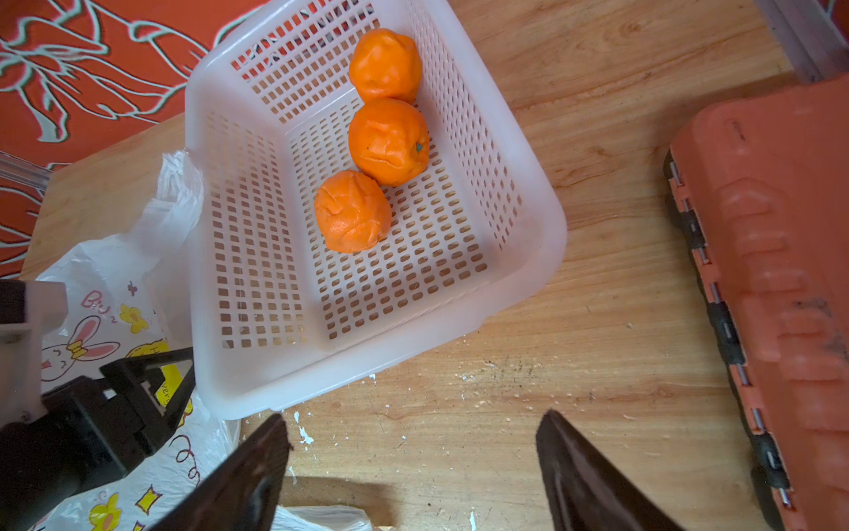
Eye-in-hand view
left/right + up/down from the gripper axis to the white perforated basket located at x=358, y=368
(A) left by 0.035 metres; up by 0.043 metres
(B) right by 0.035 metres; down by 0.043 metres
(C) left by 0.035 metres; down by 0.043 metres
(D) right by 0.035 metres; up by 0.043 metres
(C)
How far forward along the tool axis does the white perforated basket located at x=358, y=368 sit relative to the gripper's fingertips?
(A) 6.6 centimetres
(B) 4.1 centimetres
(A)
